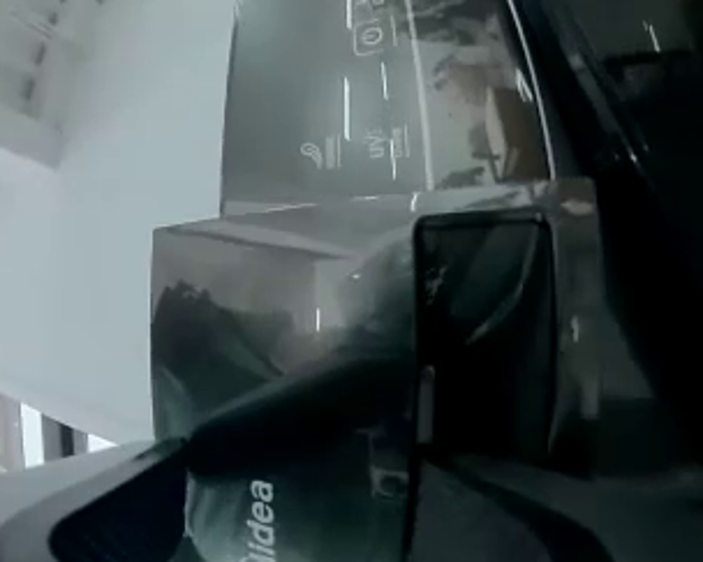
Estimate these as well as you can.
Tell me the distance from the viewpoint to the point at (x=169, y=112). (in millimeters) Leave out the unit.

1111

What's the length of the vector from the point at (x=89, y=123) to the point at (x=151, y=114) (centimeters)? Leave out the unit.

42

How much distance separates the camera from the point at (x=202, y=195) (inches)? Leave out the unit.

41

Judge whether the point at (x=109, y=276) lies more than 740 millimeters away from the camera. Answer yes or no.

Yes.

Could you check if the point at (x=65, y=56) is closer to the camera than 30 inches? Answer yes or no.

No.

